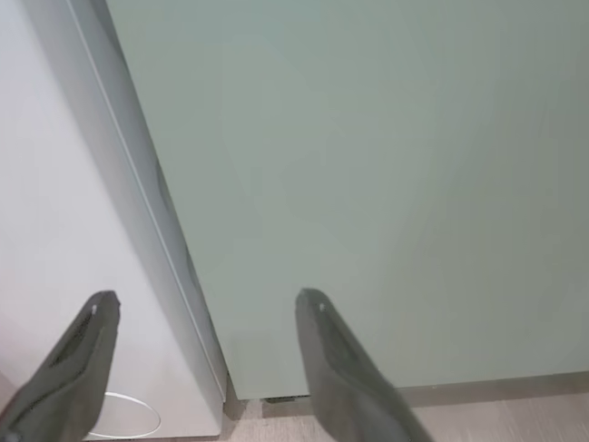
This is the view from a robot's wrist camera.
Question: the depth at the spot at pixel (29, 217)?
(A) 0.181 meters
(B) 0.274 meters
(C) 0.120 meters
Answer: B

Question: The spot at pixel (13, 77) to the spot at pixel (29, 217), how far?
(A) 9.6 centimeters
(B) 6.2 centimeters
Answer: A

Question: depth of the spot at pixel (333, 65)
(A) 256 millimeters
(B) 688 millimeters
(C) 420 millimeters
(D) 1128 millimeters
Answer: A

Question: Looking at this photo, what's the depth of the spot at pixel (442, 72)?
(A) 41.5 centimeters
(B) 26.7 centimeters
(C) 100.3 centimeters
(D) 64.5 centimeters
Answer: B

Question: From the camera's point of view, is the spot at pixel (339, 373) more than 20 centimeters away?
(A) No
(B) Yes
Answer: A

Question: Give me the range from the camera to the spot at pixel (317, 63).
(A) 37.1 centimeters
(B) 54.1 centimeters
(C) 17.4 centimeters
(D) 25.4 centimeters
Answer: D

